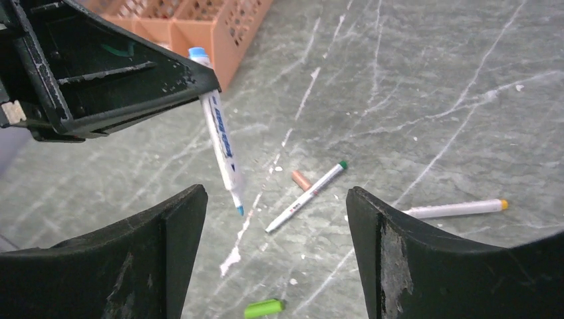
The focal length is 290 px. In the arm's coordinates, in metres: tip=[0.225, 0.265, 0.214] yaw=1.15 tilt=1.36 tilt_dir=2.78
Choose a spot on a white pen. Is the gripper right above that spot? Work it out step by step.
White pen: at (339, 167)
Spot straight below the gripper: (331, 256)
Offset right in the image ≈ 0.019 m
Offset up in the image ≈ 0.103 m
Image right, in the arm's axes = (cos(yaw), sin(yaw)) = (cos(1.15), sin(1.15)) = (0.408, 0.913)
Image up, in the arm's axes = (-sin(yaw), cos(yaw)) = (-0.913, 0.408)
Move = offset right · image right + offset up · image up = 0.019 · (0.408, 0.913) + 0.103 · (-0.913, 0.408) = (-0.086, 0.059) m
New position = tip + move = (0.225, 0.265) + (-0.086, 0.059) = (0.139, 0.324) m
Distance to move = √((-0.086)² + 0.059²) = 0.104 m
Lined up (within 0.02 m)? 0.104 ≥ 0.02, so no
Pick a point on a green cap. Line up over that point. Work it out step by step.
Green cap: at (269, 307)
Spot straight below the gripper: (331, 256)
Offset right in the image ≈ -0.070 m
Offset up in the image ≈ -0.051 m
Image right, in the arm's axes = (cos(yaw), sin(yaw)) = (cos(1.15), sin(1.15)) = (0.408, 0.913)
Image up, in the arm's axes = (-sin(yaw), cos(yaw)) = (-0.913, 0.408)
Move = offset right · image right + offset up · image up = -0.070 · (0.408, 0.913) + (-0.051) · (-0.913, 0.408) = (0.018, -0.085) m
New position = tip + move = (0.225, 0.265) + (0.018, -0.085) = (0.243, 0.180) m
Distance to move = √(0.018² + (-0.085)²) = 0.087 m
Lined up before moving (within 0.02 m)? 0.087 ≥ 0.02, so no
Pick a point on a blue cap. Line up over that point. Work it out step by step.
Blue cap: at (196, 52)
Spot straight below the gripper: (331, 256)
Offset right in the image ≈ -0.045 m
Offset up in the image ≈ 0.087 m
Image right, in the arm's axes = (cos(yaw), sin(yaw)) = (cos(1.15), sin(1.15)) = (0.408, 0.913)
Image up, in the arm's axes = (-sin(yaw), cos(yaw)) = (-0.913, 0.408)
Move = offset right · image right + offset up · image up = -0.045 · (0.408, 0.913) + 0.087 · (-0.913, 0.408) = (-0.098, -0.006) m
New position = tip + move = (0.225, 0.265) + (-0.098, -0.006) = (0.127, 0.259) m
Distance to move = √((-0.098)² + (-0.006)²) = 0.098 m
Lined up before moving (within 0.02 m)? 0.098 ≥ 0.02, so no
